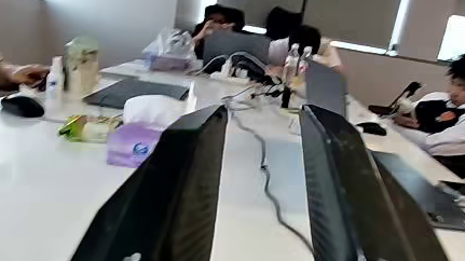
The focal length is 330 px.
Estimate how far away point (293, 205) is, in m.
0.54
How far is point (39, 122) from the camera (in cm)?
70.3
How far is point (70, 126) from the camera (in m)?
0.65
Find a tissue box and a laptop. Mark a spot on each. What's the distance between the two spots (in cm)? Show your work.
Tissue box: at (133, 141), depth ≈ 57.7 cm
Laptop: at (445, 214), depth ≈ 57.9 cm
Gap across the image ≈ 56.6 cm
Depth gap = 57.9 − 57.7 = 0.2 cm
Total distance = √(gap across the image² + depth gap²) = √(56.6² + 0.2²) = 56.6 cm
